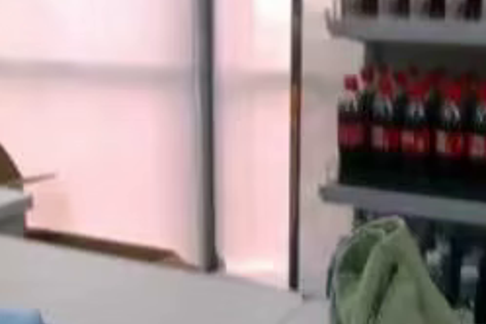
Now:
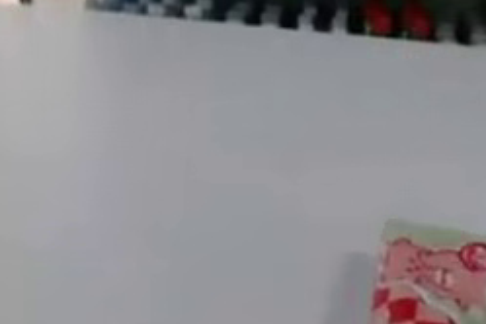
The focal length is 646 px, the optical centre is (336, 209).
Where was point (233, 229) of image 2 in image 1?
out of view
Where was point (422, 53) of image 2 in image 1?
out of view
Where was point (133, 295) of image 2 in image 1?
out of view
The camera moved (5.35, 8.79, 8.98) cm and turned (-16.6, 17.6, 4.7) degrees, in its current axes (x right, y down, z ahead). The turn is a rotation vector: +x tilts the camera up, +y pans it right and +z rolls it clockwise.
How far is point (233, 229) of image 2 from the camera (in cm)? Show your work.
In image 1: out of view, so can't triangulate
Estimated depth ~ 31.0 cm
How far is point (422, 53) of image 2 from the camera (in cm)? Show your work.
In image 1: out of view, so can't triangulate
Estimated depth ~ 53.3 cm
